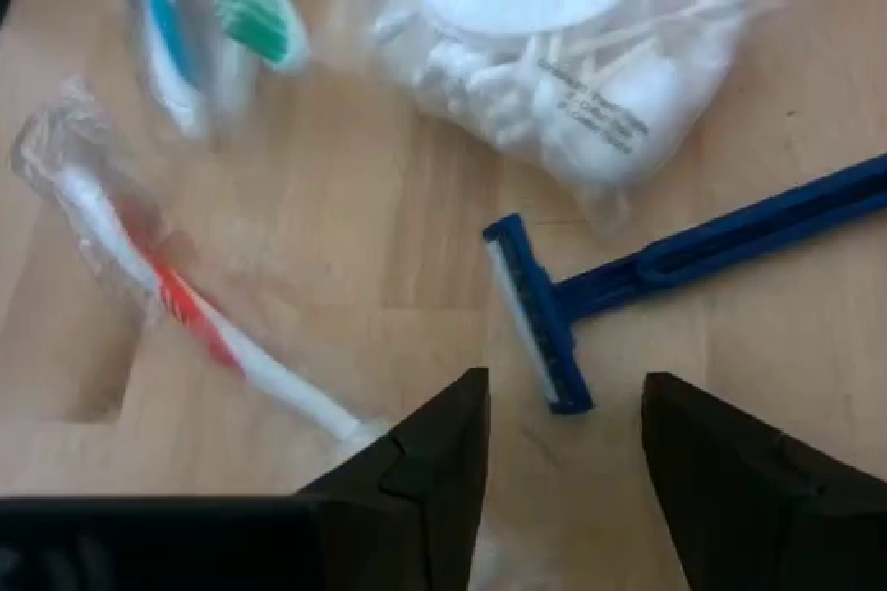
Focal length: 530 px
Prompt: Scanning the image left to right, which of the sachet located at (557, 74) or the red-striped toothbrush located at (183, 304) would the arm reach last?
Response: The sachet

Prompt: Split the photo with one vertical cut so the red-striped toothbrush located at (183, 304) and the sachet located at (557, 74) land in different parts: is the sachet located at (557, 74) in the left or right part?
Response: Right

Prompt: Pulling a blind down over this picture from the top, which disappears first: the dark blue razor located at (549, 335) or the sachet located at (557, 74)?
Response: The sachet

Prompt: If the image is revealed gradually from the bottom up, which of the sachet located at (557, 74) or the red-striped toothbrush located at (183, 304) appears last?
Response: The sachet

